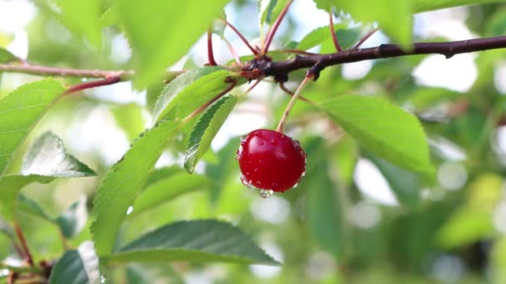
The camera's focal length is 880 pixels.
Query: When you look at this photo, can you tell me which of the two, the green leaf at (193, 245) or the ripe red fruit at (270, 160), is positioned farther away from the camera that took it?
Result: green leaf
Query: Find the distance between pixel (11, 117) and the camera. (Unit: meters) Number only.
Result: 0.247
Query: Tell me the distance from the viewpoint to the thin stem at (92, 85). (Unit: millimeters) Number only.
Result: 256
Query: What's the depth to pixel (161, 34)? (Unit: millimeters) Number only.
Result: 158
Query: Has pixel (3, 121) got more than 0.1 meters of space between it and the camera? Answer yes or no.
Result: yes
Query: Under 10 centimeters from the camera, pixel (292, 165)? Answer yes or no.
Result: no
